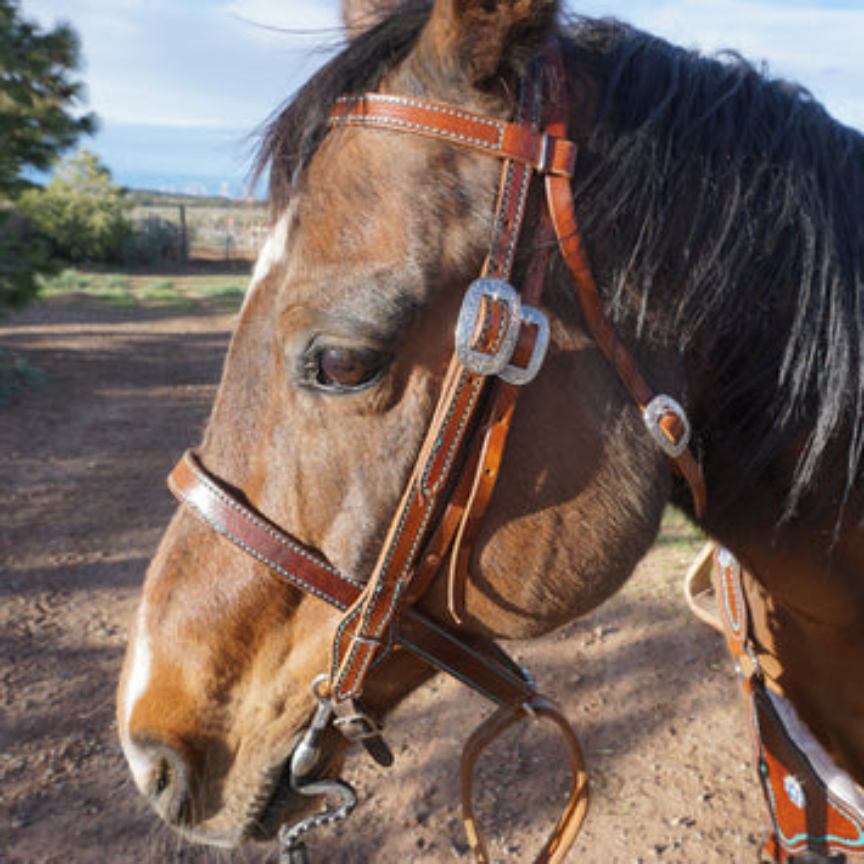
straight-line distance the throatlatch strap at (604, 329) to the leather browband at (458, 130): 0.149m
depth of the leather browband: 0.516m
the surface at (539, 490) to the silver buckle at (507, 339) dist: 0.094m
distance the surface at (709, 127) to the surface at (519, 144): 0.120m
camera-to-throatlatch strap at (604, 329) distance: 0.521m
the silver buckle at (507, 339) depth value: 0.511m
